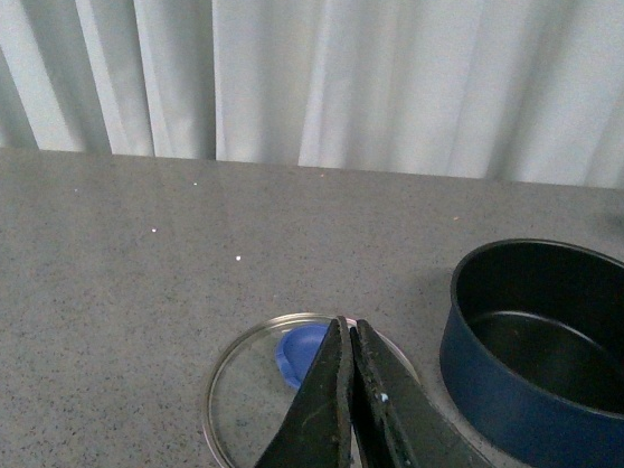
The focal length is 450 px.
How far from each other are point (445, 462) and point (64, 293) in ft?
1.525

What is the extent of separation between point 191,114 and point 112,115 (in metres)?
0.117

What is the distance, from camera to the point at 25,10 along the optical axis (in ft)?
1.909

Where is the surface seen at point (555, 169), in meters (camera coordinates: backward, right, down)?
(-0.646, 0.350, -0.093)

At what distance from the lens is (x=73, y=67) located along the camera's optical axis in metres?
0.647

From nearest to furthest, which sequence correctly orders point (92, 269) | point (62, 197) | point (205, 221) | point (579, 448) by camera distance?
point (579, 448)
point (92, 269)
point (205, 221)
point (62, 197)

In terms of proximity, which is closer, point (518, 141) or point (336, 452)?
point (336, 452)

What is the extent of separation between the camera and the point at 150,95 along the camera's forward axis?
62.8 cm

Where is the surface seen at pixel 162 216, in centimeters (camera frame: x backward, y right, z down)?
(-56.4, -19.0, -2.2)

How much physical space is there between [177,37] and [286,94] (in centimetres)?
16.2

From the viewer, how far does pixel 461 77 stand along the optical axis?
0.581 m

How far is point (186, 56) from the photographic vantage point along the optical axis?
1.982ft

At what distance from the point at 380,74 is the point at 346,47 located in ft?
0.215

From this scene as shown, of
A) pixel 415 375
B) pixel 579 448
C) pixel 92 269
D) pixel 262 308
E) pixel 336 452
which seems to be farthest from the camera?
pixel 92 269

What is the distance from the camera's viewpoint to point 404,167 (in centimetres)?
67.6

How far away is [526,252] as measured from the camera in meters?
0.387

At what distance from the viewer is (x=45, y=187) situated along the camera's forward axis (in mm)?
627

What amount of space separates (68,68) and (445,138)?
1.825ft

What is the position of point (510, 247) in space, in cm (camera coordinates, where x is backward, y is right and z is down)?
(-38.2, 16.9, 1.2)

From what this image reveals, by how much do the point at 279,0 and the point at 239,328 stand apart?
406 mm

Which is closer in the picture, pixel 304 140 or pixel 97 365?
pixel 97 365

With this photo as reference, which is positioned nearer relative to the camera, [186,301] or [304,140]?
[186,301]

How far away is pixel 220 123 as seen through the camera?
64.7 centimetres
